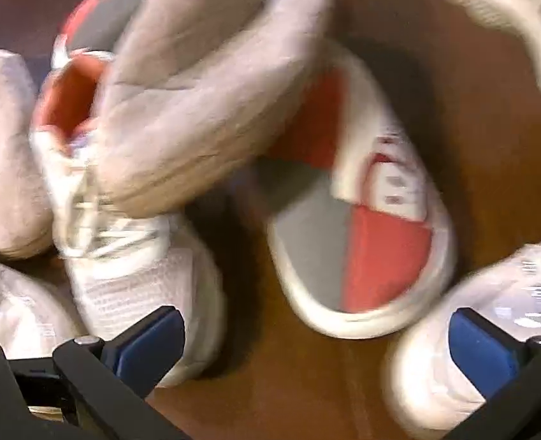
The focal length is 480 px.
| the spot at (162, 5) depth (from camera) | 9.7 inches |
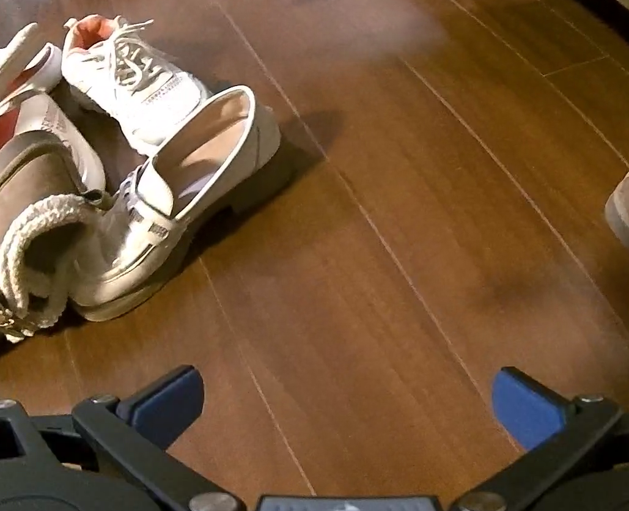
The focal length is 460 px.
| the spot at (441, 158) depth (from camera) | 16.6 inches |
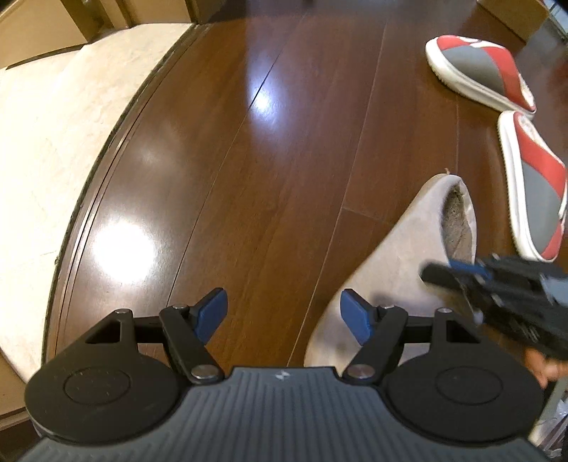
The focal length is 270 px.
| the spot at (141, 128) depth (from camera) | 11.8 inches |
